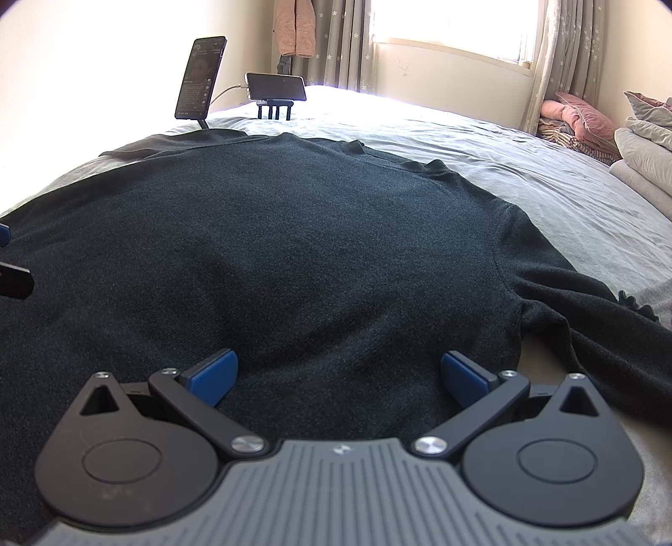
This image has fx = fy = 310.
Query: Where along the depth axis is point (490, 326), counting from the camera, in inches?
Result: approximately 6.2 in
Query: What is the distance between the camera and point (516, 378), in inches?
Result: approximately 3.1 in
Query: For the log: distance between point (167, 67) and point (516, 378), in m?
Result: approximately 1.650 m
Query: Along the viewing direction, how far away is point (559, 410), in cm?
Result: approximately 5.8 cm
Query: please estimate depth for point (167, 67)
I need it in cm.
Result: approximately 104.5 cm
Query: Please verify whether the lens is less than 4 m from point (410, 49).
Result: yes
